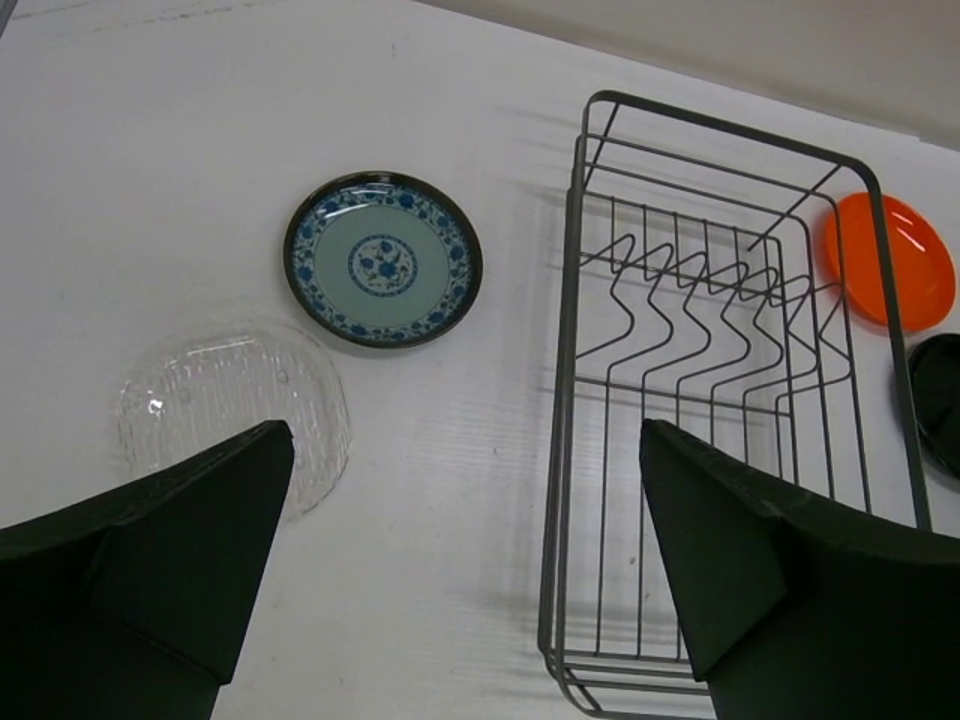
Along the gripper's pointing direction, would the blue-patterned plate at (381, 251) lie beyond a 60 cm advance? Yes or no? No.
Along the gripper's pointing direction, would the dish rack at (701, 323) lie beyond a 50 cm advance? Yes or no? No.
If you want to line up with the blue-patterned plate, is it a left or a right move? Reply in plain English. My answer: left.
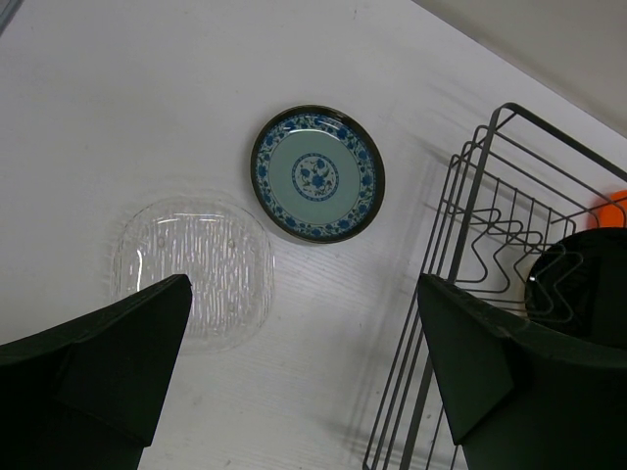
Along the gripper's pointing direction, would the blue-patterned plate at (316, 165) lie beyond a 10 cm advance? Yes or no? Yes.
